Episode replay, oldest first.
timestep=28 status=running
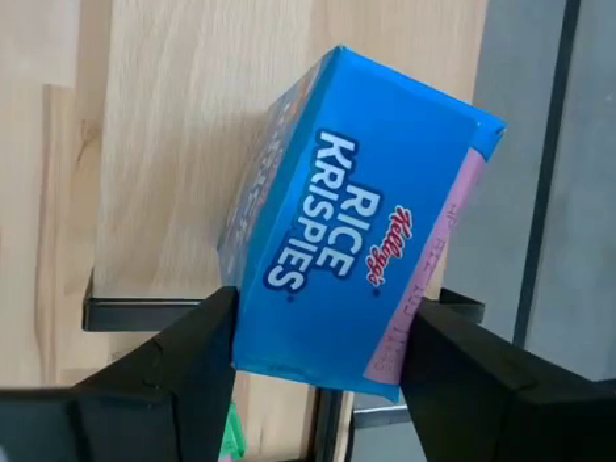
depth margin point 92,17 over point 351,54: 20.3 cm
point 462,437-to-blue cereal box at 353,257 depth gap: 2.1 cm
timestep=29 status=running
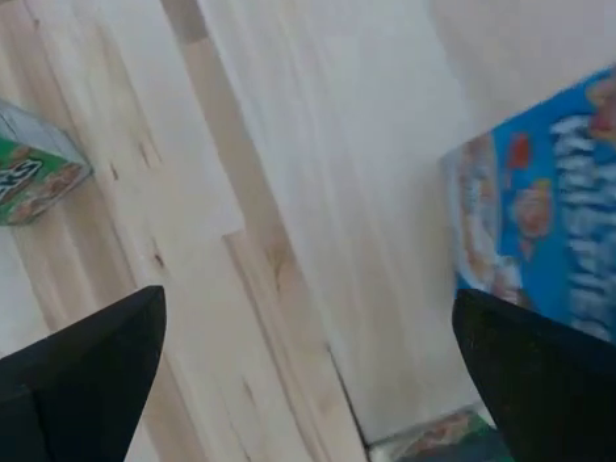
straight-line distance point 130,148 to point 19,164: 9.2 cm
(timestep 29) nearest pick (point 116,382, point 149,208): point 116,382
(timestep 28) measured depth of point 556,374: 6.6 cm
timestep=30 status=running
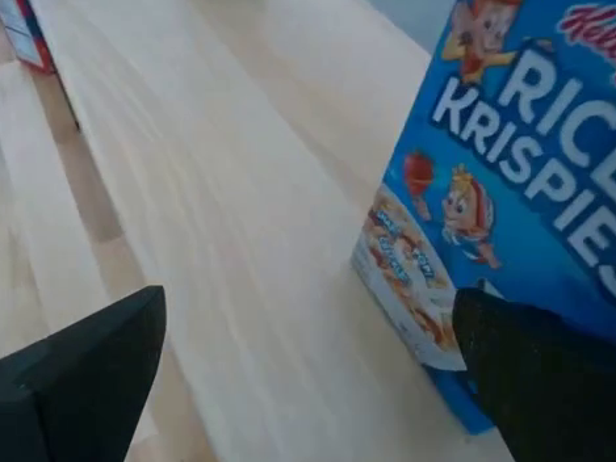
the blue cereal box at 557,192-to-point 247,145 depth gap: 11.2 cm
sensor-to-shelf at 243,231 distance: 16.5 cm
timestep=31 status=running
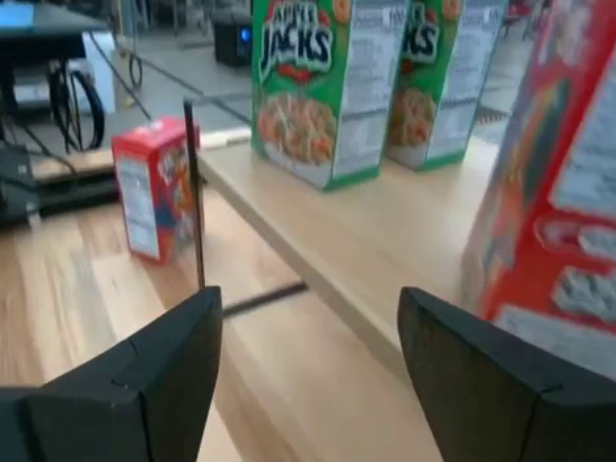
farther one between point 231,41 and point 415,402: point 231,41
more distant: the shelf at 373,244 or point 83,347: point 83,347
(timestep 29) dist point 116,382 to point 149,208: 26.4 cm
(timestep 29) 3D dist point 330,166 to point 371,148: 1.8 cm
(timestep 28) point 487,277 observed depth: 160.7 cm
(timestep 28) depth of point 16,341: 30.0 cm
